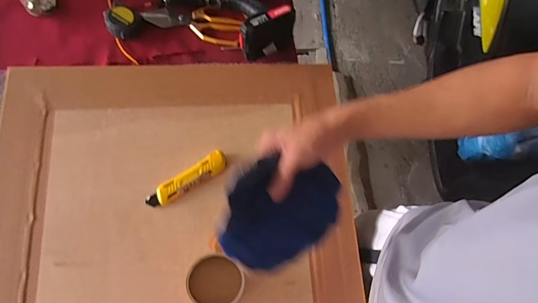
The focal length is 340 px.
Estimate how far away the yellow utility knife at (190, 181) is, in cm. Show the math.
Edges: (147, 205), (226, 156)
Real size across the line of sight ≈ 15.5 cm
Size in pixels = √((226 − 147)² + (205 − 156)²) = 93 px
Distance from the camera = focal length × real size ÷ size in pixels = 340 × 15.5 ÷ 93 = 56.7 cm
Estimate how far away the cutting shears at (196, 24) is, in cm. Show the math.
Edges: (139, 13), (240, 36)
Real size across the line of sight ≈ 20.9 cm
Size in pixels = √((240 − 139)² + (36 − 13)²) = 104 px
Distance from the camera = focal length × real size ÷ size in pixels = 340 × 20.9 ÷ 104 = 68.3 cm
